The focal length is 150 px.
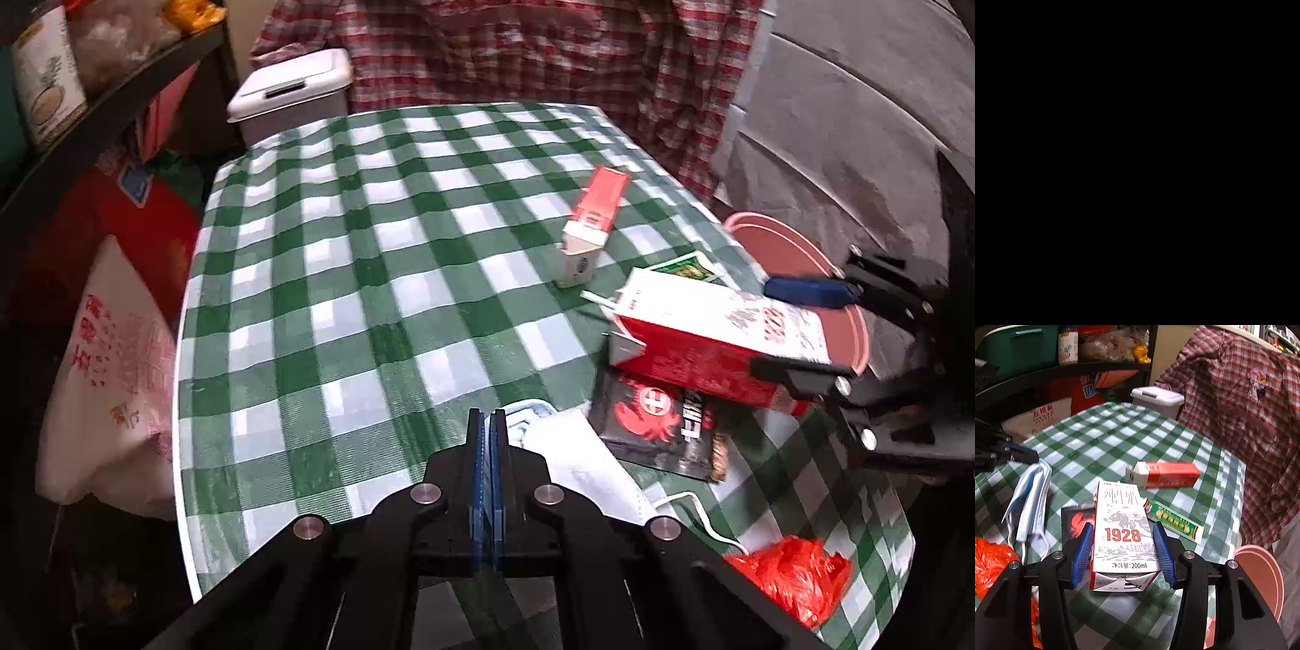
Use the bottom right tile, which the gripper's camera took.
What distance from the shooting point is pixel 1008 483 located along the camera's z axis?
0.195 meters

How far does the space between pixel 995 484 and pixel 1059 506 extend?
15.0 cm

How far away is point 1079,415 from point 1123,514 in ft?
1.191

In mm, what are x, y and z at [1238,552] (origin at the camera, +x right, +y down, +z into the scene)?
(194, 120, 225)

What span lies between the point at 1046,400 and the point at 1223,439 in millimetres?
747

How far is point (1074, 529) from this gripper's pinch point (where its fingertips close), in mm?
80

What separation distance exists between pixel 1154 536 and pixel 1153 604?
0.089 metres

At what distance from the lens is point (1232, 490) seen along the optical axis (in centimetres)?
27.3

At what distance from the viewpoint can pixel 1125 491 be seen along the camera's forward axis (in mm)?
164

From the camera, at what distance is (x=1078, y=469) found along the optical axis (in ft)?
0.795

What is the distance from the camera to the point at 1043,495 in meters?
0.164

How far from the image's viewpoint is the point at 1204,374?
0.510 metres

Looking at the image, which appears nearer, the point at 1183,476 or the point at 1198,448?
the point at 1183,476

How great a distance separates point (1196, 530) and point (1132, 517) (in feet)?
0.392

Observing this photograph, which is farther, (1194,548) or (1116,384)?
(1116,384)

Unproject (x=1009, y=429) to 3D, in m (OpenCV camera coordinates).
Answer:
(-0.362, -0.170, 0.303)

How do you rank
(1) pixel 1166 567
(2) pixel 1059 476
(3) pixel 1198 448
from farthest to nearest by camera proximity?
(3) pixel 1198 448, (2) pixel 1059 476, (1) pixel 1166 567

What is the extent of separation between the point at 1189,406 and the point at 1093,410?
48.6 centimetres

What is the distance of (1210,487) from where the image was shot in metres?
0.266

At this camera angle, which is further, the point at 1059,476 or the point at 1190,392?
the point at 1190,392

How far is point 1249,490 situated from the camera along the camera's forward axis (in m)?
0.535

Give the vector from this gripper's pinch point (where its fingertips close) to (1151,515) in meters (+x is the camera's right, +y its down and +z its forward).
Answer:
(0.029, -0.002, 0.065)

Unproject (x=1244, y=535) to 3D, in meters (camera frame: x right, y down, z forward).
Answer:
(0.492, 0.208, 0.544)

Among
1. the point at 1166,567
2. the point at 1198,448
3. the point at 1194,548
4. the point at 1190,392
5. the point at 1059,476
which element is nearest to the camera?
the point at 1166,567

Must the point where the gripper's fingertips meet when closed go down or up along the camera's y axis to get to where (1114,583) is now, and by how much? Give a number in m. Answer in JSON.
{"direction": "down", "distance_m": 0.030}

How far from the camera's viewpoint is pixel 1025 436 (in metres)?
0.354

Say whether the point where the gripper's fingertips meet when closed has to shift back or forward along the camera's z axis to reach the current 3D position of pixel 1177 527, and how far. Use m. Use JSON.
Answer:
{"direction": "forward", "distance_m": 0.069}
